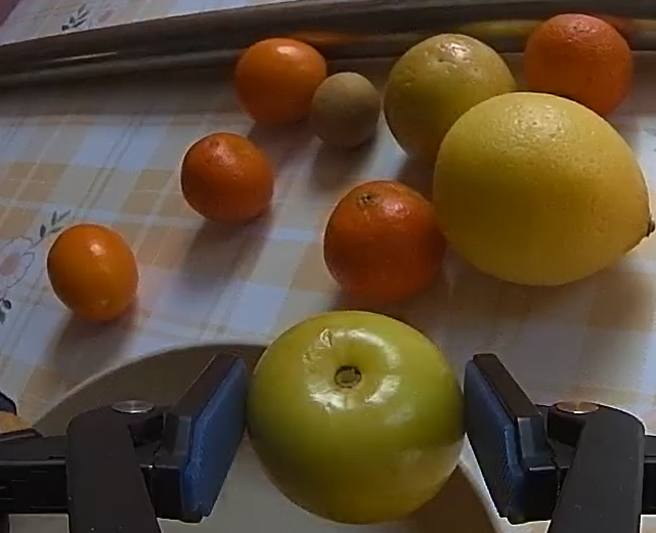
nearest pick (the point at column 533, row 136, the point at column 41, row 406)	The point at column 533, row 136
range to the point at column 569, row 198	19.3 cm
measured depth of the point at column 474, row 165	20.4 cm
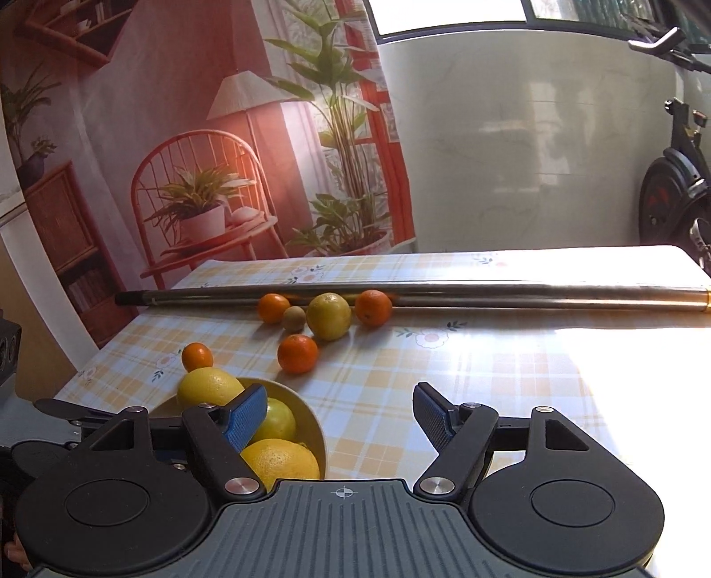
nearest pick (the point at column 527, row 180, the point at column 77, row 369)	The point at column 77, row 369
range to the point at column 77, row 265	76.7 cm
measured depth of the point at column 457, row 285	31.7 cm
